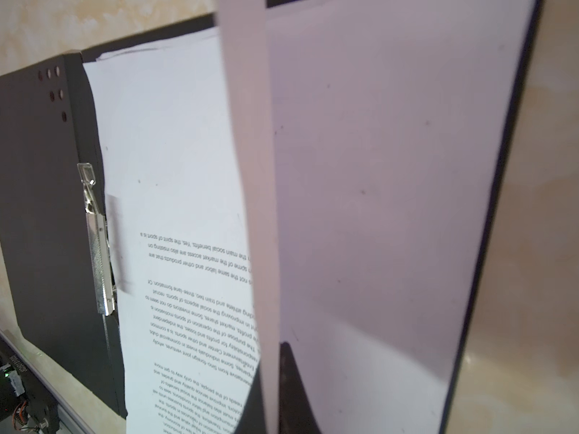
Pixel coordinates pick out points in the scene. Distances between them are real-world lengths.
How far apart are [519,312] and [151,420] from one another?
266mm

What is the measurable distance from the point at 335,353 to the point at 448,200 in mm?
81

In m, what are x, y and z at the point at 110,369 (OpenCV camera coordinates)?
(-0.175, 0.139, 0.225)

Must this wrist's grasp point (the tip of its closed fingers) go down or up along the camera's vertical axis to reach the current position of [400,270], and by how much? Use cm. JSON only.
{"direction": "up", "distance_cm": 3.1}

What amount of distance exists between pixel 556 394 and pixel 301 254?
0.10 meters

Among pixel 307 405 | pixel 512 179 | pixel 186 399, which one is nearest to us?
pixel 307 405

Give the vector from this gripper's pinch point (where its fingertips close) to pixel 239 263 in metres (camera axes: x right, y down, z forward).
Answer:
(-0.021, -0.027, 0.039)

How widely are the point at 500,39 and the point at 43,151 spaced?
309mm

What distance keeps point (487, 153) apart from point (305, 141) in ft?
0.21

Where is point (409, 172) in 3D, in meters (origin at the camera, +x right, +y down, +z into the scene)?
(0.044, -0.015, 0.093)

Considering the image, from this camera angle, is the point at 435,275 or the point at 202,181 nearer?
the point at 435,275

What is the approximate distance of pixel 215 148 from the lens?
0.12 meters

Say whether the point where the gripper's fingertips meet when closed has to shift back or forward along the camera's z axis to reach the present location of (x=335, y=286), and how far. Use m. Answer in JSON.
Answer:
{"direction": "forward", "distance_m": 0.018}

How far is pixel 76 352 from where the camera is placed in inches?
9.90

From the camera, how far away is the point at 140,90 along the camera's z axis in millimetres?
139

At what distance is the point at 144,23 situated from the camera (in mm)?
136

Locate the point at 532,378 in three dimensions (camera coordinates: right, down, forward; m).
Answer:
(0.087, 0.055, 0.092)

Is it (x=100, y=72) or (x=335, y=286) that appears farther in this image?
(x=100, y=72)

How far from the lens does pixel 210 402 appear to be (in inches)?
6.56

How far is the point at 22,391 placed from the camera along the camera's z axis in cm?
32.9

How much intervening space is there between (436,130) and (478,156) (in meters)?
0.01

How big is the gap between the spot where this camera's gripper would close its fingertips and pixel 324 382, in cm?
4.8

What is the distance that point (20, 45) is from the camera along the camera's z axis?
0.643ft

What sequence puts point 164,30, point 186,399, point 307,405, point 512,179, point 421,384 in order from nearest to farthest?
point 307,405, point 512,179, point 421,384, point 164,30, point 186,399

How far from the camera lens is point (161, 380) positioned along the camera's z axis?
0.18 meters

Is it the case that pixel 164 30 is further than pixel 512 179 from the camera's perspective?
Yes

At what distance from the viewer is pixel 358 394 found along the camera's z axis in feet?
0.39
